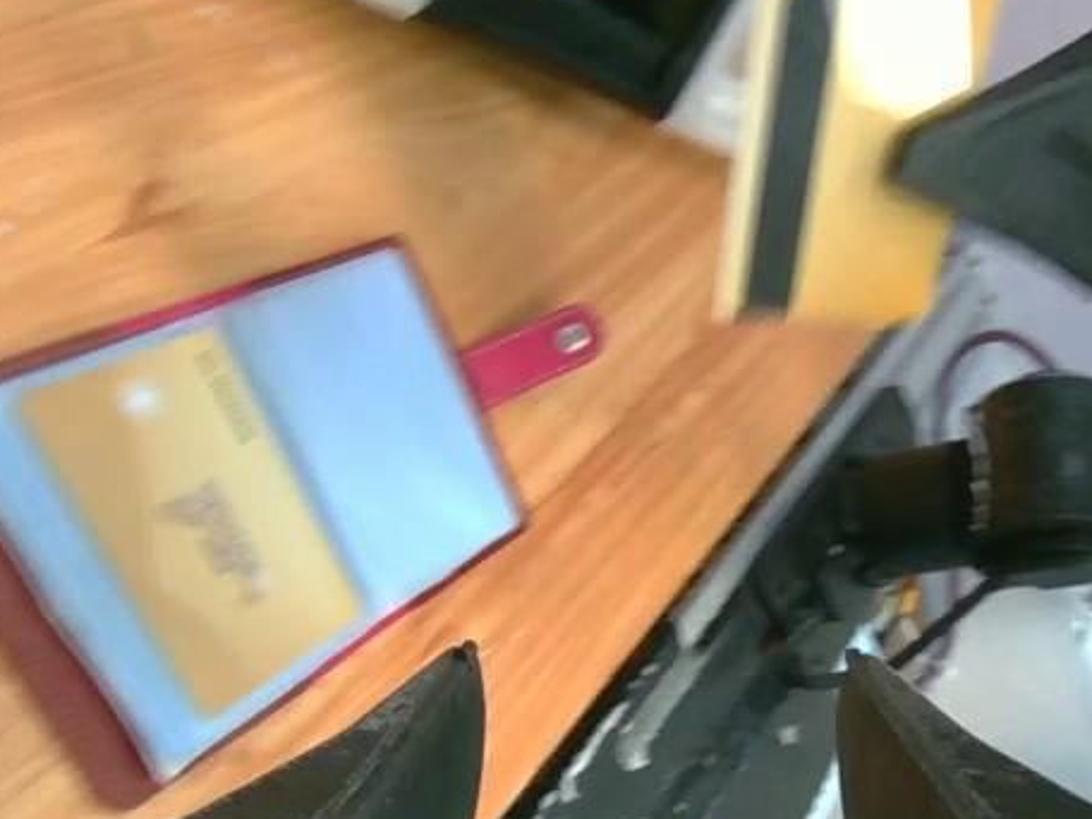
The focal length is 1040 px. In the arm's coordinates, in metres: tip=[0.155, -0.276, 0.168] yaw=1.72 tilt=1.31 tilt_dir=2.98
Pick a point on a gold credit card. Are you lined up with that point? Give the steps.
Gold credit card: pixel (156, 439)
Going straight down, the gripper lands at: (181, 736)
Offset right in the image ~ -0.017 m
Offset up in the image ~ 0.070 m
Image right, in the arm's axes = (cos(yaw), sin(yaw)) = (cos(1.72), sin(1.72)) = (-0.149, 0.989)
Image up, in the arm's axes = (-sin(yaw), cos(yaw)) = (-0.989, -0.149)
Move = offset right * image right + offset up * image up = -0.017 * (-0.149, 0.989) + 0.070 * (-0.989, -0.149) = (-0.067, -0.027) m
New position = tip + move = (0.155, -0.276) + (-0.067, -0.027) = (0.088, -0.303) m
Length of the move = sqrt((-0.067)**2 + (-0.027)**2) = 0.072 m
Lined up (within 0.02 m)? 0.072 >= 0.02, so no
